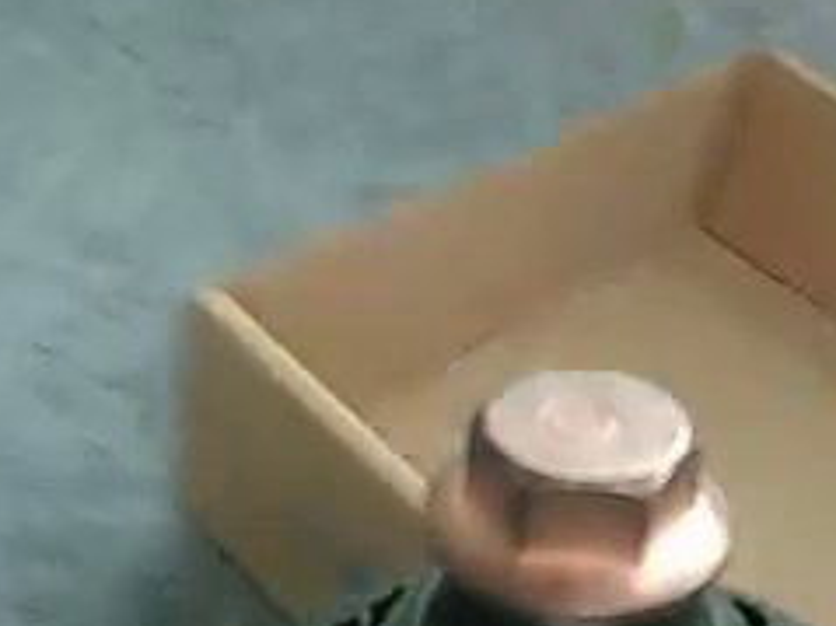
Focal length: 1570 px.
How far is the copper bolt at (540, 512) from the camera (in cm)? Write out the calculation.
Physical size ~ 2.0 cm
Edge pixels: (434, 555), (697, 450)
Size in pixels = sqrt((697 - 434)**2 + (555 - 450)**2) = 283 px
Distance = focal length * physical size / size in pixels = 1570 * 2.0 / 283 = 11.1 cm
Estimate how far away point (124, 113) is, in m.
0.361
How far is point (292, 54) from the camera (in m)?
0.394
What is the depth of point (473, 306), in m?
0.314
